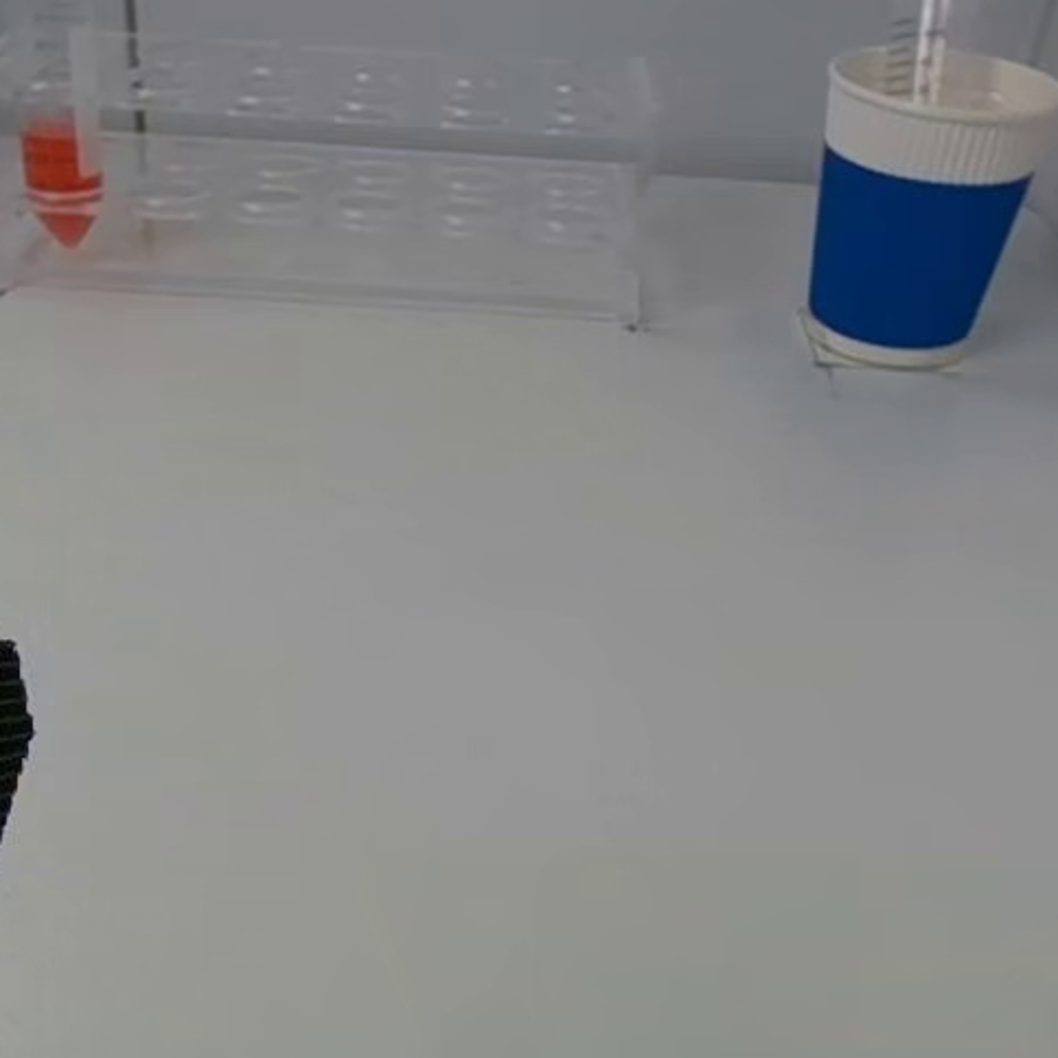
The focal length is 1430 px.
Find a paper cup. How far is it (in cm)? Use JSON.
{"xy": [932, 161], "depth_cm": 44.9}
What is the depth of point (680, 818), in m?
0.315
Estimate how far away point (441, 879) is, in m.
0.296
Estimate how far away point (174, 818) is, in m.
0.306
